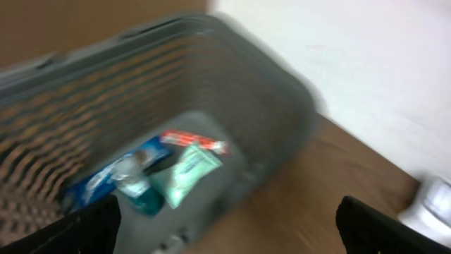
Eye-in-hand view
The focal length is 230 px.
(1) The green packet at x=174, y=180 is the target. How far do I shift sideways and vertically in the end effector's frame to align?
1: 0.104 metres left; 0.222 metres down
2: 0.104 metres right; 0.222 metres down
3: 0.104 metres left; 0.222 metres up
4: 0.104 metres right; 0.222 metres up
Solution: 1
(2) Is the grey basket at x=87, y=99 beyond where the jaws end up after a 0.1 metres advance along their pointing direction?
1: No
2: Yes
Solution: 2
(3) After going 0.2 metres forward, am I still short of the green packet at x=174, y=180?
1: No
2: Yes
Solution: 2
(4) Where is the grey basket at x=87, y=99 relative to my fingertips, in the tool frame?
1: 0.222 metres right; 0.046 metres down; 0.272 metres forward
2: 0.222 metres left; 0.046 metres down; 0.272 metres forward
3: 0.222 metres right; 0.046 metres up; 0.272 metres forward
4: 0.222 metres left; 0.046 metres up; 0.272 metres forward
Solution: 2
